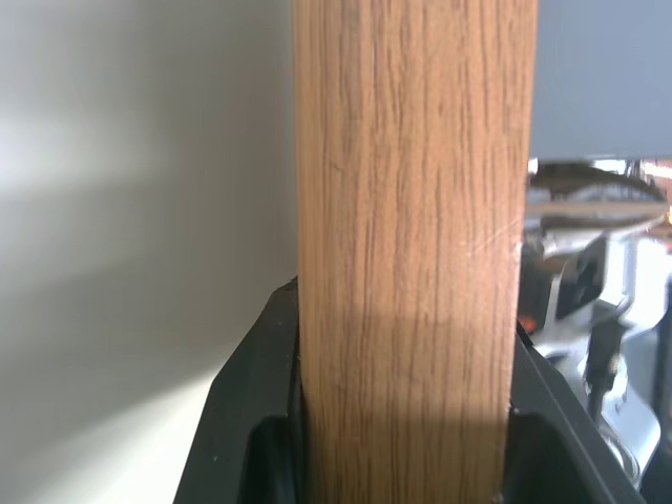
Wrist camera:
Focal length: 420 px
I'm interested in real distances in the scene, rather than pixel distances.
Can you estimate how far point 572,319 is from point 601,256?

approx. 1.3 inches

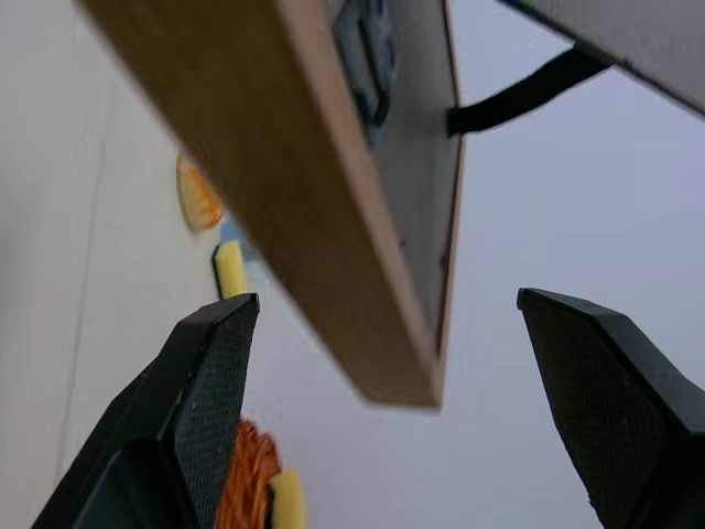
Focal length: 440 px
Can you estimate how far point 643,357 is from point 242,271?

approx. 19.1 inches

